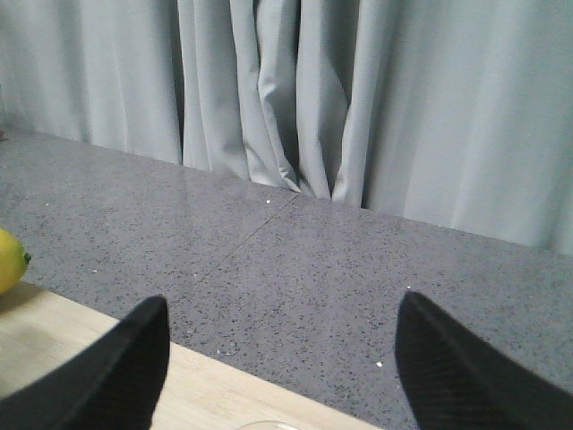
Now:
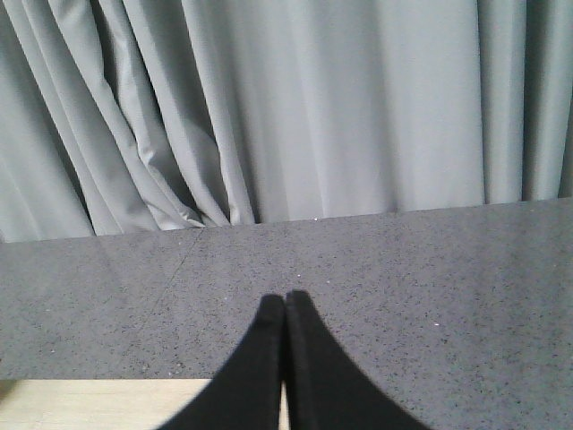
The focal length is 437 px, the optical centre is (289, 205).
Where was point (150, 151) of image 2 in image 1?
[272, 84]
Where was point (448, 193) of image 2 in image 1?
out of view
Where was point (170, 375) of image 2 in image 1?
[218, 354]
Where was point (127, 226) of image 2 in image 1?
[218, 165]
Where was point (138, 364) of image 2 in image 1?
[184, 323]
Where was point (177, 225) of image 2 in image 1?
[271, 181]
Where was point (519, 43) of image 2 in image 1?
out of view
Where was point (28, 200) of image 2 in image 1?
[127, 105]
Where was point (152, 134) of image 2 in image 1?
[280, 64]
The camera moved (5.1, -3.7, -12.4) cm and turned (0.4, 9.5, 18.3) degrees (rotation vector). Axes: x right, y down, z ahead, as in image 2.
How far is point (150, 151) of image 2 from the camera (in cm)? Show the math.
Match in image 1: (272, 84)
Lens distortion: small
Without the rotation = (272, 84) rotated by (-0.4, -9.5, -18.3) degrees = (162, 107)
Disparity in y = 107 - 151 = -44 px
Pixels from centre = 107 - 205 = -98 px
Depth = (focal length · move down - pixels from centre · move ahead) / disparity = (437 · (-3.7) - (-98) · (-12.4)) / (-44) = (-1616.9 - 1215.2) / (-44) = -2832.1 / (-44) = 64.4 cm
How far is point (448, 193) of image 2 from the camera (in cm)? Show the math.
Match in image 1: out of view, so can't triangulate
Depth ≈ 64.2 cm
